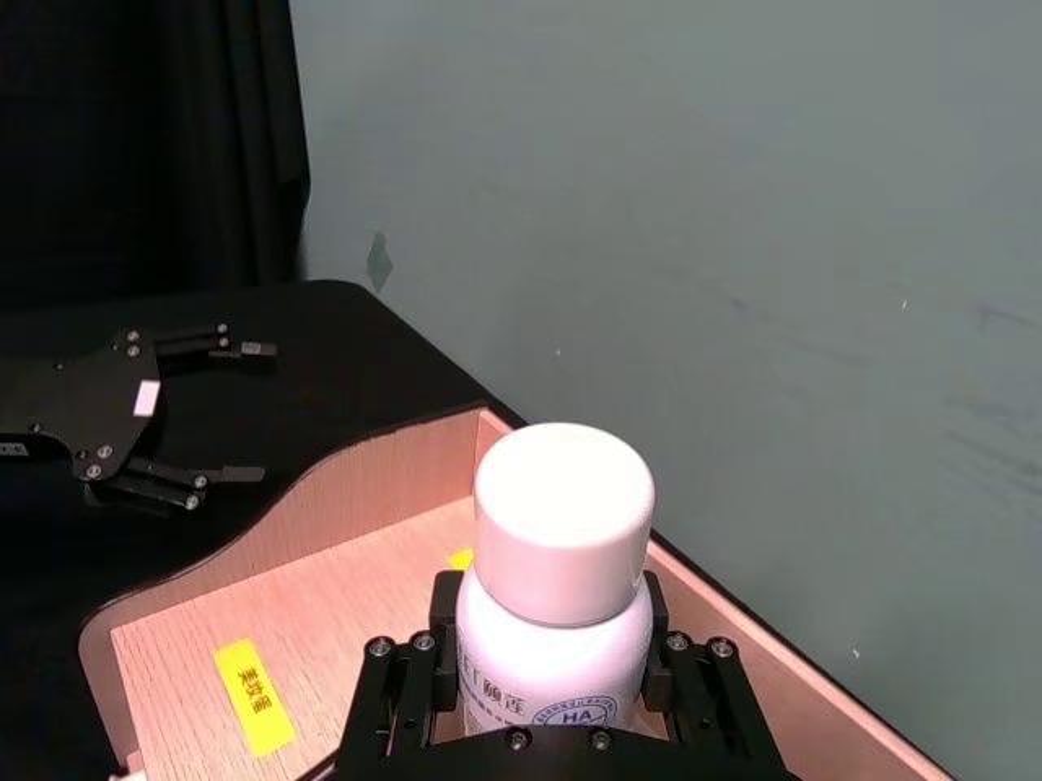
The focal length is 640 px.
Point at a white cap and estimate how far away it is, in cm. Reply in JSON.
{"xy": [562, 488], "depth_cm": 12.0}
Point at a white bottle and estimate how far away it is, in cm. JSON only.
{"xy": [556, 602], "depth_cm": 11.6}
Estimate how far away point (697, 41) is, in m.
0.361
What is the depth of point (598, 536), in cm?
11.1
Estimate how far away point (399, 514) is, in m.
0.319
